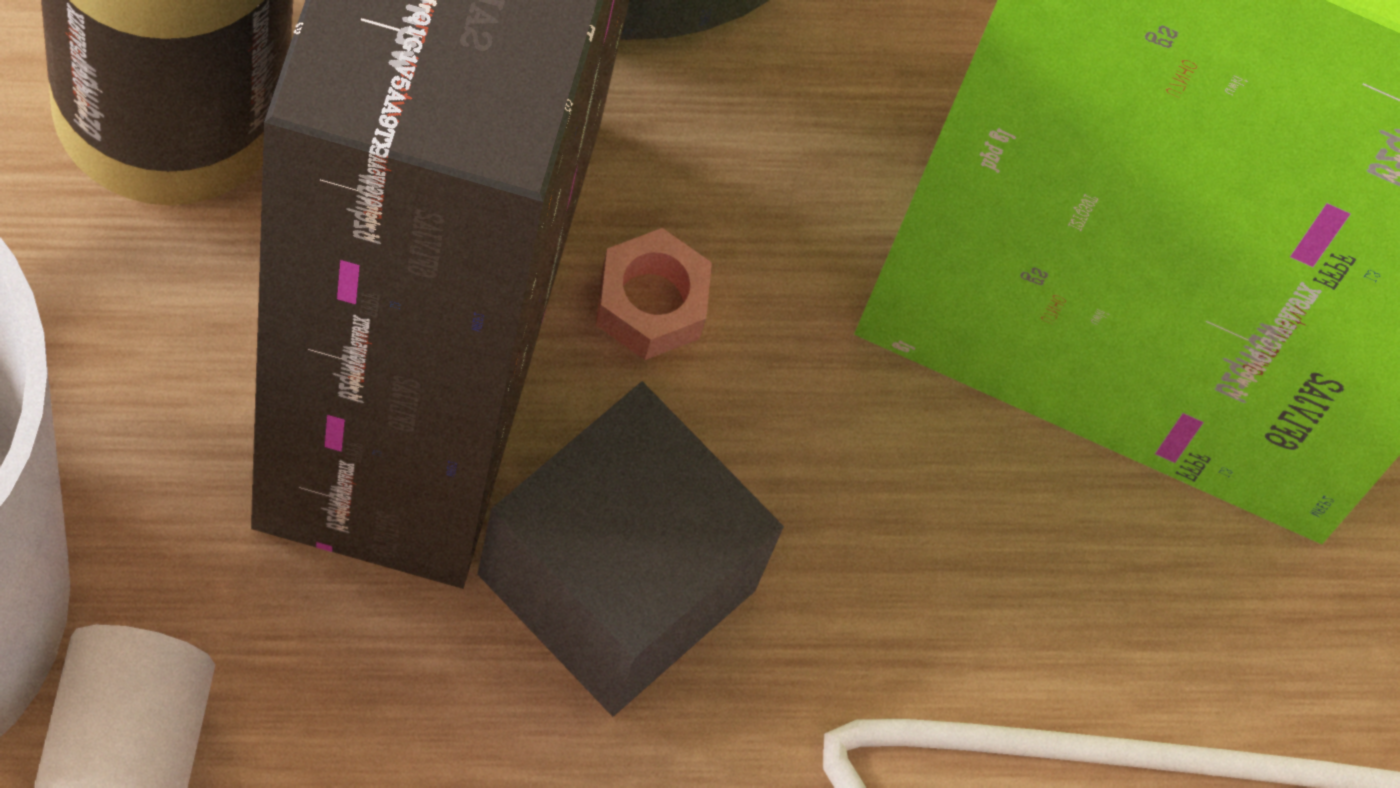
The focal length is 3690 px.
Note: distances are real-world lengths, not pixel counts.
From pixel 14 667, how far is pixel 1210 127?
215mm

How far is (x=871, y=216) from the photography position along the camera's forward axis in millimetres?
692

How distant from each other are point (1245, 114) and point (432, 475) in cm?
14.6

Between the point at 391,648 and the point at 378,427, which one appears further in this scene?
the point at 391,648

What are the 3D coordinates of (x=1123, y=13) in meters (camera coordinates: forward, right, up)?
(0.546, 0.063, 0.056)

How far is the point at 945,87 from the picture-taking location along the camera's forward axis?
703 mm

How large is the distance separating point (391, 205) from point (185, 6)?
0.346ft

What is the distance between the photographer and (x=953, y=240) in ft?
2.074

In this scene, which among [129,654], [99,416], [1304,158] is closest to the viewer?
[1304,158]

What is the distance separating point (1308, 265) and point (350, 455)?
0.520ft

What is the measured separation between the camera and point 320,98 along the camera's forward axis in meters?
0.500

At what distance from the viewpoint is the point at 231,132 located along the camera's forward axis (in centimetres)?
65.4

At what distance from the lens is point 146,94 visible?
0.632m

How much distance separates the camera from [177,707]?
61.8 centimetres

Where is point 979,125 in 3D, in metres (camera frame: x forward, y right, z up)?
(0.593, 0.045, 0.043)

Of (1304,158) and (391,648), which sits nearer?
(1304,158)

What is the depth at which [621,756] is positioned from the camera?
0.648 meters

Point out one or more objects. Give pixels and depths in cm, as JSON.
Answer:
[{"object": "box", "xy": [413, 260], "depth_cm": 52.8}, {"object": "cube", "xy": [627, 547], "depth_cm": 62.4}]
